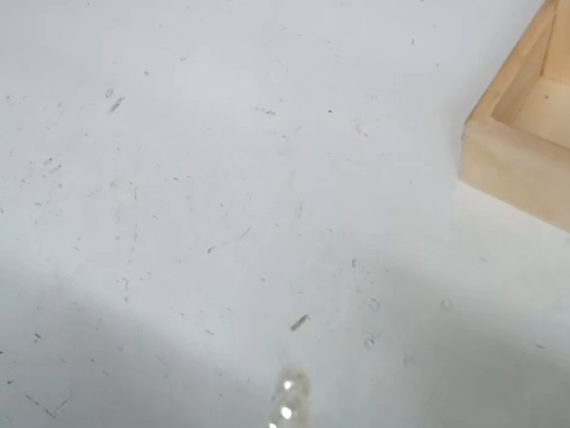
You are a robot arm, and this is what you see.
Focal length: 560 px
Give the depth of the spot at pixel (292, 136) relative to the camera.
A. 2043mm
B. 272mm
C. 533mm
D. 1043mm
B.
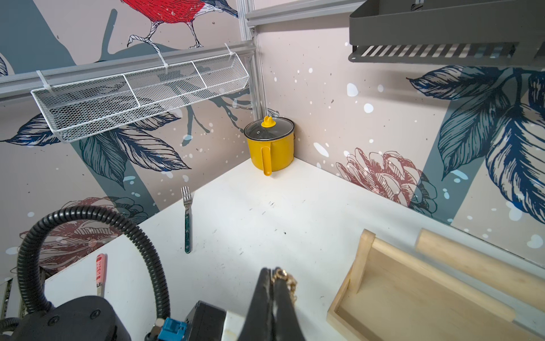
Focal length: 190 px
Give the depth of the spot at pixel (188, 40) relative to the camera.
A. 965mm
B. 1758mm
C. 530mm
C.
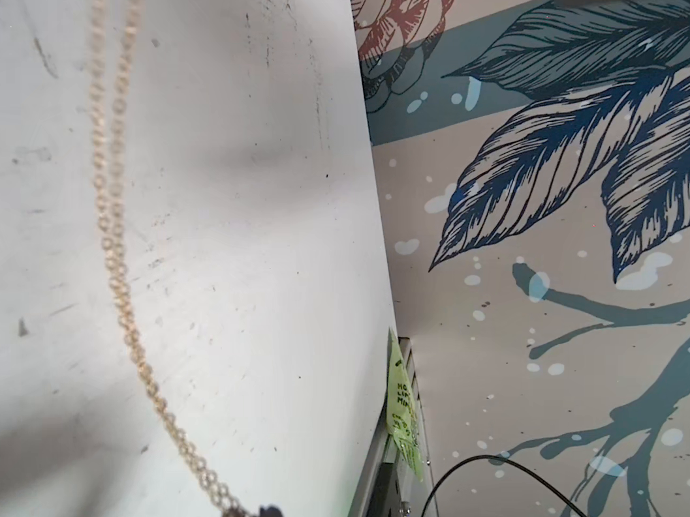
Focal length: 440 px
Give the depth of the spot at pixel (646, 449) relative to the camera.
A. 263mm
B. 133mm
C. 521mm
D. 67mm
C.
